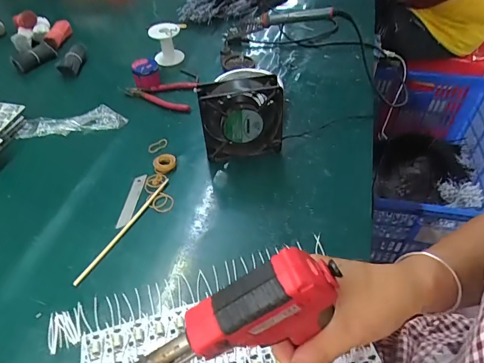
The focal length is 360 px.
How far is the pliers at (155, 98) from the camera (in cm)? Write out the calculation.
Opposite edges: (126, 88), (193, 88)
Physical size across the view ≈ 13.3 cm
Apparent size = 193 - 126 = 67 px
Depth = focal length * physical size / apparent size = 360 * 13.3 / 67 = 71.5 cm
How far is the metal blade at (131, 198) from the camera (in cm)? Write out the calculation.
Opposite edges: (142, 175), (121, 228)
Physical size across the view ≈ 8.4 cm
Apparent size = sqrt((142 - 121)^2 + (228 - 175)^2) = 57 px
Depth = focal length * physical size / apparent size = 360 * 8.4 / 57 = 53.1 cm
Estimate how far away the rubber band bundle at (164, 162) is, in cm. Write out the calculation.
Opposite edges: (153, 163), (176, 163)
Physical size across the view ≈ 3.8 cm
Apparent size = 176 - 153 = 23 px
Depth = focal length * physical size / apparent size = 360 * 3.8 / 23 = 59.5 cm
